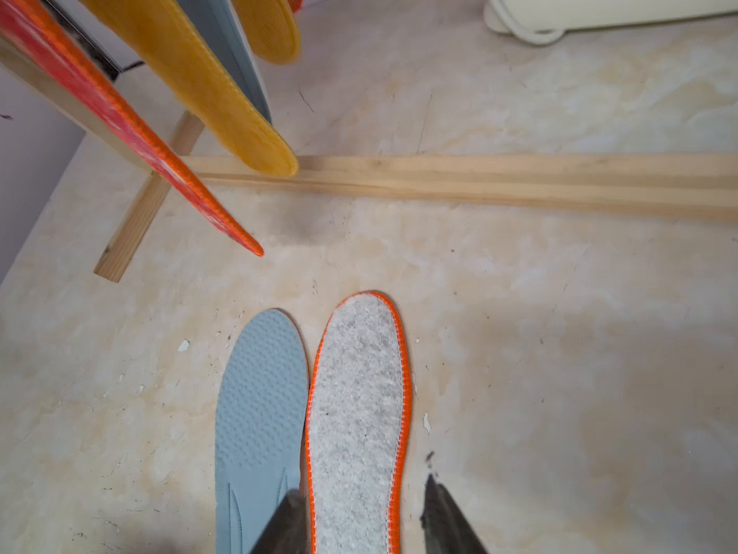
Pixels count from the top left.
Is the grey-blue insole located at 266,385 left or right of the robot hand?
Left.
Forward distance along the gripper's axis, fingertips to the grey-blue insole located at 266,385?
15.8 cm.
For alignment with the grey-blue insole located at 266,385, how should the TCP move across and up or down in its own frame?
7.8 cm left, then 8.8 cm down.
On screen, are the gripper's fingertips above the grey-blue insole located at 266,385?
No.
